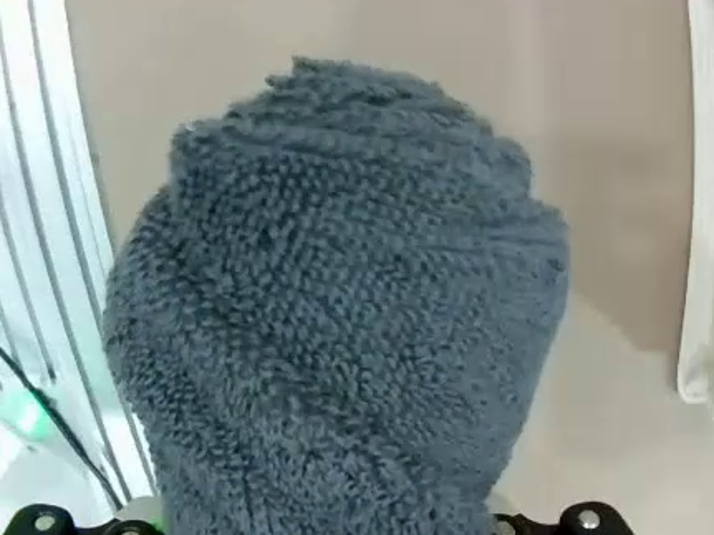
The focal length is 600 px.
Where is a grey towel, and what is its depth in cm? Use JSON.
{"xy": [337, 400], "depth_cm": 8.3}
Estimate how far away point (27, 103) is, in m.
0.391
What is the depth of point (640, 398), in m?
0.339
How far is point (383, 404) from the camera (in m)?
0.084
